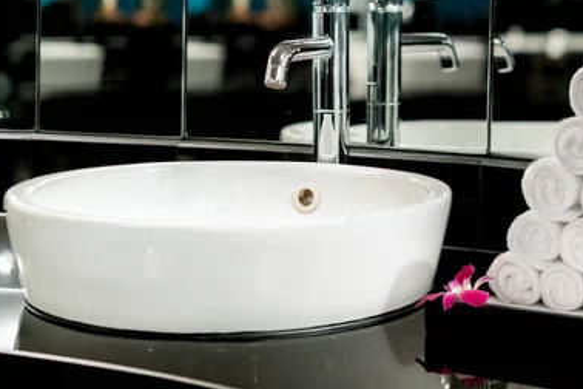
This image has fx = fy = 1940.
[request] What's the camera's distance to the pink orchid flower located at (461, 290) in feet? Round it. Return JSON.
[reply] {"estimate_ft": 6}
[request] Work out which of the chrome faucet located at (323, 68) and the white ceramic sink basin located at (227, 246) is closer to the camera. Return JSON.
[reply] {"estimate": "white ceramic sink basin"}
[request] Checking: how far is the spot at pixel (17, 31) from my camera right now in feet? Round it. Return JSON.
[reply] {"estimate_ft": 8}
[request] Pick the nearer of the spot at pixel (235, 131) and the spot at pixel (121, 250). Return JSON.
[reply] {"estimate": "spot at pixel (121, 250)"}
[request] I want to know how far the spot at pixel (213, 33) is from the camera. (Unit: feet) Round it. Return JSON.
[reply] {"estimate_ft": 8}
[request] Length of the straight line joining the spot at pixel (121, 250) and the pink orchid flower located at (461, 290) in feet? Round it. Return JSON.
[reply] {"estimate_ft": 1}
